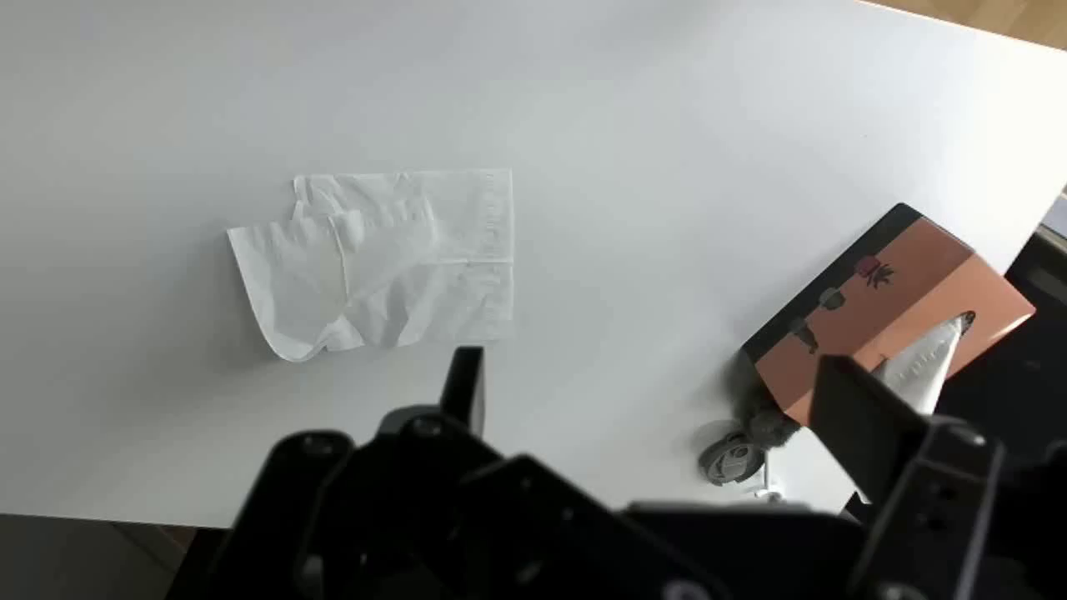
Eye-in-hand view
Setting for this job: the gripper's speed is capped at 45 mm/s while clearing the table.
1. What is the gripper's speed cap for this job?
45 mm/s
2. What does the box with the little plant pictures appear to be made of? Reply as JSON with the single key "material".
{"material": "cardboard"}
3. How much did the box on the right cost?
Can't tell from the photo.
4. For a two-finger grasp, how wide is the white creased tissue located at [383, 267]? Give it in centimeters. Round it. Spell it out.
twenty-nine centimetres
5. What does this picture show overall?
A black gripper is above a white table that has a creased white tissue lying on it and an orange-pink and black tissue box near the right edge.
